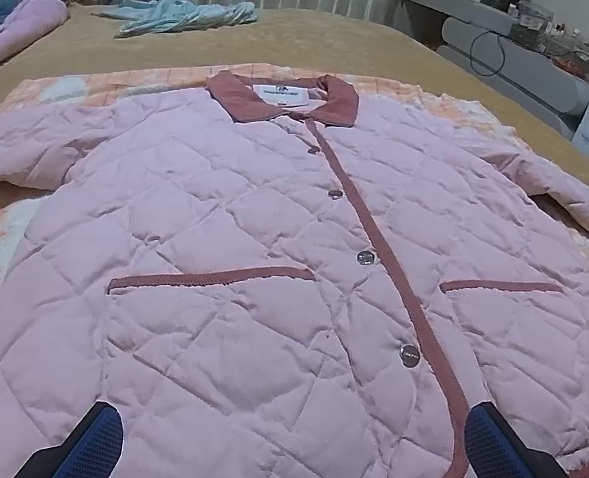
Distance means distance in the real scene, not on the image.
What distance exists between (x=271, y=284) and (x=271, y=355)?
0.059 m

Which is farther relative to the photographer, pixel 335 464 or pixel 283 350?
pixel 283 350

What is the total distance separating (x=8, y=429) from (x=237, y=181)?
11.86 inches

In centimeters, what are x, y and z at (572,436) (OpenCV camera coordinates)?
(17.8, 11.8, 20.2)

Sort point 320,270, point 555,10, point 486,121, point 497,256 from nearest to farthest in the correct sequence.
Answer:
1. point 320,270
2. point 497,256
3. point 486,121
4. point 555,10

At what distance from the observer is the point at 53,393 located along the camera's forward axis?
0.616 ft

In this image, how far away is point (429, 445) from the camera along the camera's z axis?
0.197m

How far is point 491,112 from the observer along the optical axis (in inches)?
34.16

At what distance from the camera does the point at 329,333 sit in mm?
249

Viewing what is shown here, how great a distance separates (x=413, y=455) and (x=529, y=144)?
758 mm

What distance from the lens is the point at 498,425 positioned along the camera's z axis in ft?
0.285

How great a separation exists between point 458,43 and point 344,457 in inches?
96.12

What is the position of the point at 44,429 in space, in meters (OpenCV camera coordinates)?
(-0.129, 0.093, 0.170)

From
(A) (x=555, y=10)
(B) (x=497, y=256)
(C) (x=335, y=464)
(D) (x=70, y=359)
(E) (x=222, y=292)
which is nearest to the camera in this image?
(C) (x=335, y=464)

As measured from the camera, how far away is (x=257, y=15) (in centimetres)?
144.8

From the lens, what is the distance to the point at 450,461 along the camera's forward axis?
18.9 cm

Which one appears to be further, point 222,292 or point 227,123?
point 227,123

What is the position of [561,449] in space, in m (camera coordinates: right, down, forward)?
(0.167, 0.124, 0.197)

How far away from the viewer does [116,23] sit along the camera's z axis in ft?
3.920

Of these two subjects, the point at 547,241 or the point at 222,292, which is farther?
the point at 547,241

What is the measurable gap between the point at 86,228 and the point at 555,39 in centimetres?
234.9

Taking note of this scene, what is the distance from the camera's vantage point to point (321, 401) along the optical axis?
210mm

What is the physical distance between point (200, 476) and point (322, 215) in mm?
253
